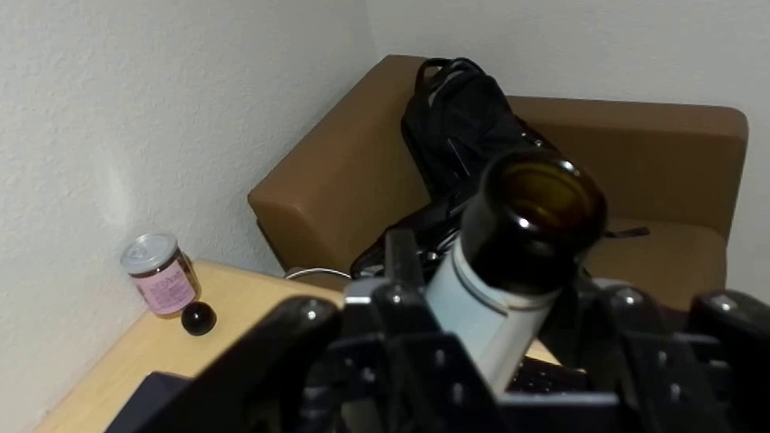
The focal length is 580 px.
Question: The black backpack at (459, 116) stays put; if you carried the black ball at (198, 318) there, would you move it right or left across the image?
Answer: right

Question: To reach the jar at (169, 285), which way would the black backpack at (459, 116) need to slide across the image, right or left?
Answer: left

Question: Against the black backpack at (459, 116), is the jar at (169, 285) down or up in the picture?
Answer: down

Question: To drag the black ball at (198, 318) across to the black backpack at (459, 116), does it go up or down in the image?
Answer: up

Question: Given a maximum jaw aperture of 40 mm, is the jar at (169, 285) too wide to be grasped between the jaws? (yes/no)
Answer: yes

